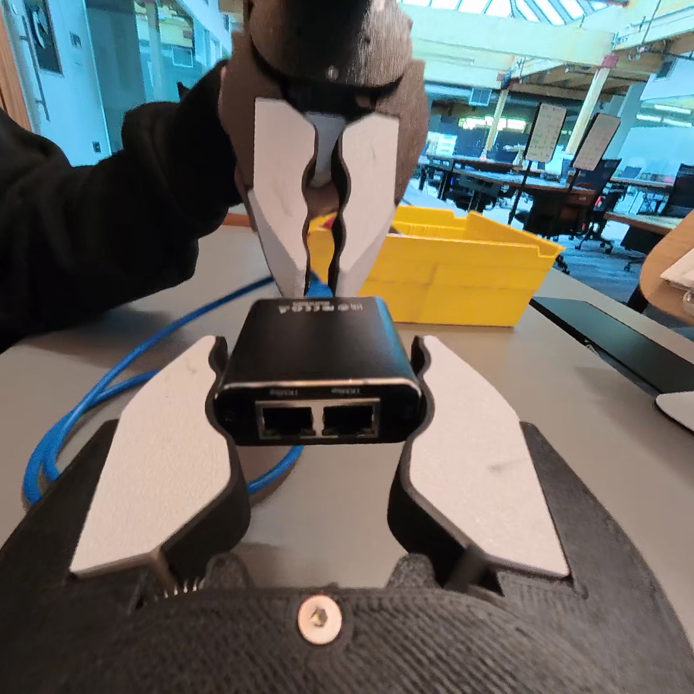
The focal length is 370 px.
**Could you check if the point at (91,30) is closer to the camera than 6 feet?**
no

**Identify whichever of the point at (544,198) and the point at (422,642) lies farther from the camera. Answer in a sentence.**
The point at (544,198), it's more distant.

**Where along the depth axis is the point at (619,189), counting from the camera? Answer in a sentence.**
I'd say 16.3 feet.

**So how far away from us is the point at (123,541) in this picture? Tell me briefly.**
0.2 feet.

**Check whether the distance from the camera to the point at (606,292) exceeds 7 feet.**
yes

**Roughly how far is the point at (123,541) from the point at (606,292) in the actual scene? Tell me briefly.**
About 13.4 feet apart.

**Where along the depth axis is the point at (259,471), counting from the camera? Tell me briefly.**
Around 0.7 feet.

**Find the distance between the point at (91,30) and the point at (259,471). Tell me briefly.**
20.2 feet or so.

